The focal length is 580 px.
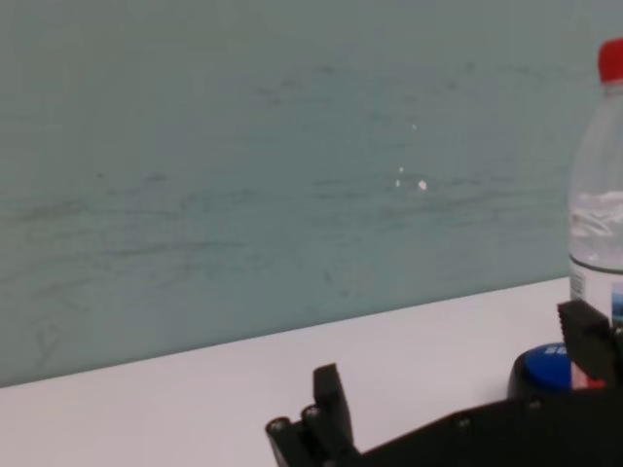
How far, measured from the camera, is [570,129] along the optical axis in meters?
0.610

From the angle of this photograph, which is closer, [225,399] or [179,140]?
[225,399]

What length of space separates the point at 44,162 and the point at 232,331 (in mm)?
217

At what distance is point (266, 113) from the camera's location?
1.701 ft

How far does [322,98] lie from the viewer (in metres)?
0.529

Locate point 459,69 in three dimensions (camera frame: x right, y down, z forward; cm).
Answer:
(13.4, -16.6, 55.9)

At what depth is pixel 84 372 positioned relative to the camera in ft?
1.718

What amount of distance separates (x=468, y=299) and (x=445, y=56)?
242mm

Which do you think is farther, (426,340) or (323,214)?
(323,214)

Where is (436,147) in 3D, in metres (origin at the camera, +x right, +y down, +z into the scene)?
(0.115, -0.095, 0.571)

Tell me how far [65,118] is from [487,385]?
1.270 ft

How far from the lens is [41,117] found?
0.469 metres

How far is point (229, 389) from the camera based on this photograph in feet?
1.518

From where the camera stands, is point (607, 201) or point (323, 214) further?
point (323, 214)

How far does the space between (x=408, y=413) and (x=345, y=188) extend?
0.760 ft

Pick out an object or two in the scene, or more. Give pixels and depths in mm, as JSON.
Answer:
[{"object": "bottle", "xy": [599, 234], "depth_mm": 262}, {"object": "button", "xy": [544, 370], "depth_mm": 363}]

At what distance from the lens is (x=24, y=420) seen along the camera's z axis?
0.446 m

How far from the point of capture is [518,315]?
1.807 ft
